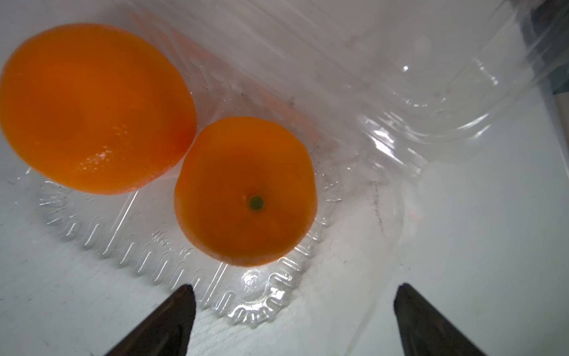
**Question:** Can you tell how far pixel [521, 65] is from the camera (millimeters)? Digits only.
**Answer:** 168

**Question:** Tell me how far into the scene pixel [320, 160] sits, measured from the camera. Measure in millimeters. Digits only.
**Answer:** 162

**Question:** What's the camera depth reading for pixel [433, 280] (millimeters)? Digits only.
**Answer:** 175

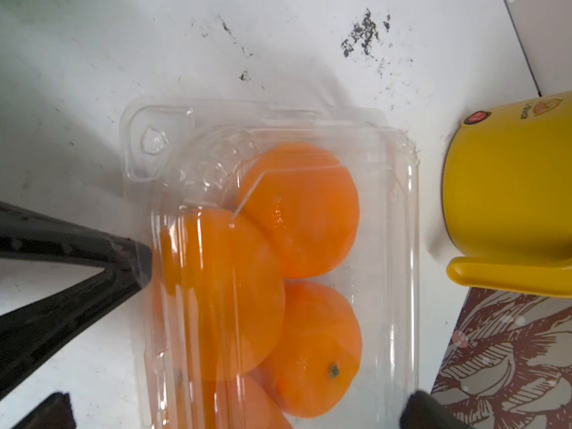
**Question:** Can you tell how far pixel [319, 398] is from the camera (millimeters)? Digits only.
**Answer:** 189

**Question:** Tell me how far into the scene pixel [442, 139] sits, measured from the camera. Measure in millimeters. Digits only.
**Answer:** 366

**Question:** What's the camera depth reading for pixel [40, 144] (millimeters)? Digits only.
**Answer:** 147

